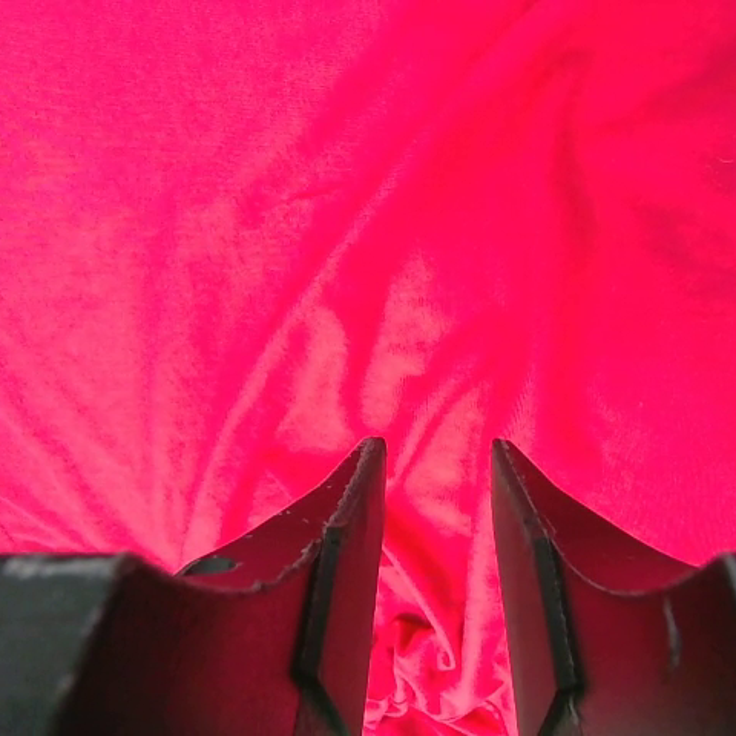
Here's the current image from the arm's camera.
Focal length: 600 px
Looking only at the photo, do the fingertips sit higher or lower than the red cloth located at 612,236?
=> Lower
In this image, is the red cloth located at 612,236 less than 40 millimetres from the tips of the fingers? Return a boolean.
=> False
